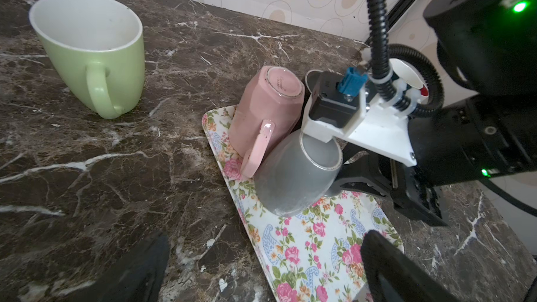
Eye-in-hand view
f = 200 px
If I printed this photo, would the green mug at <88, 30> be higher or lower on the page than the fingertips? Higher
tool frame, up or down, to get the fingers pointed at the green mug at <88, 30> up
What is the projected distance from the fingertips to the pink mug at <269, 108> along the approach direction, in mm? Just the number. 145
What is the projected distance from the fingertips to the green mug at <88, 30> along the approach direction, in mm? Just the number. 182
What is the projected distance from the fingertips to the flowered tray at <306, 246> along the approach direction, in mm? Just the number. 102
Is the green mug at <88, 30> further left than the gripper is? Yep
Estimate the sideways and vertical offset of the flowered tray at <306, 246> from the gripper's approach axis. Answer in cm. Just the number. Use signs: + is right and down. (5.7, 14.9)
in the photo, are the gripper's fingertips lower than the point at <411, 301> Nope
